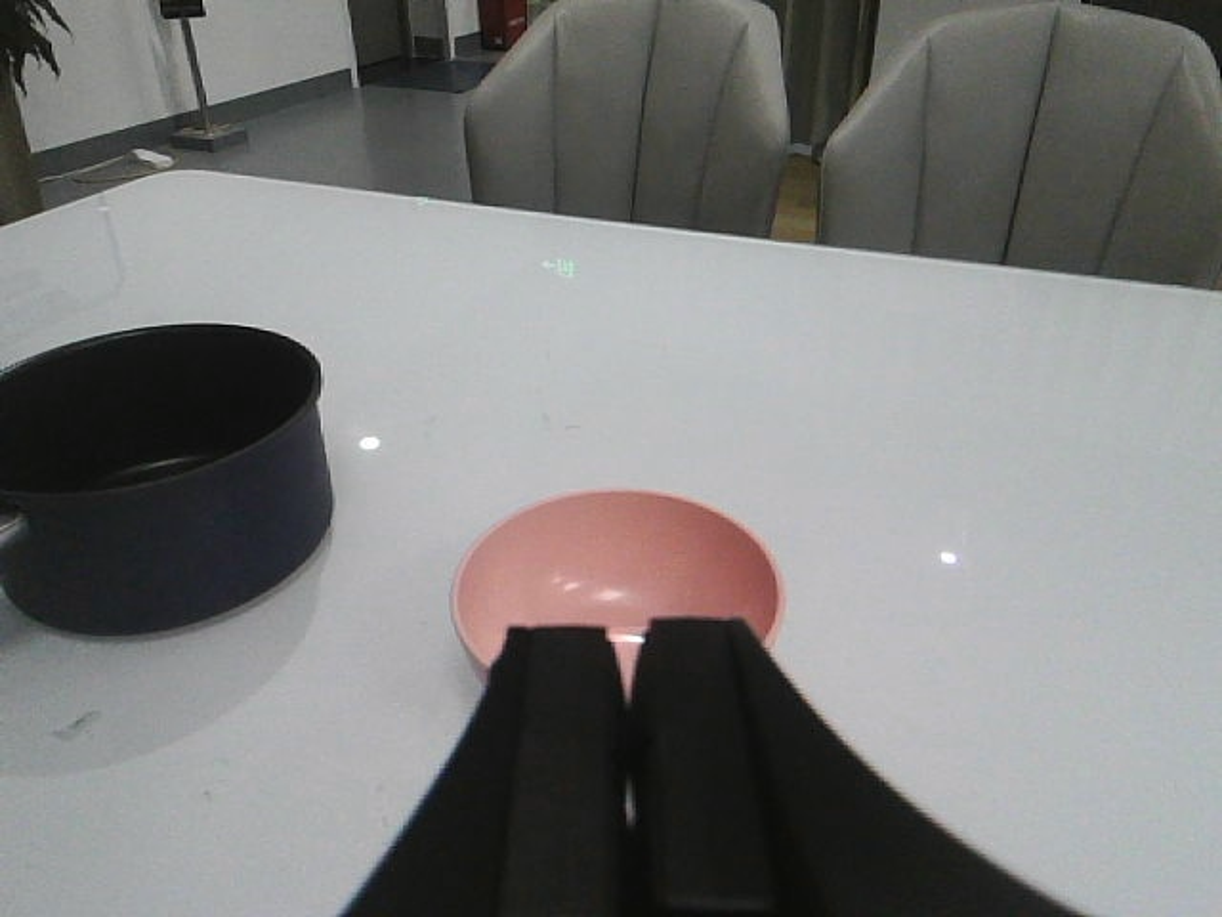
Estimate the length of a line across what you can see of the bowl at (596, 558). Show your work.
True size ≈ 13.3 cm
Opposite edges: (453, 587), (781, 587)
Size in pixels = 781 − 453 = 328 px
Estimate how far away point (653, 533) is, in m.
0.435
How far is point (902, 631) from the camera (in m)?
0.439
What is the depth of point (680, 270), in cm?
83.8
